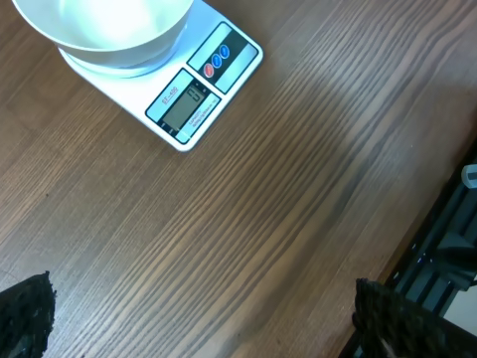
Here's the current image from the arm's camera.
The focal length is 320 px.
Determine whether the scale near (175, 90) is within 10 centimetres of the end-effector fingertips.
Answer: No
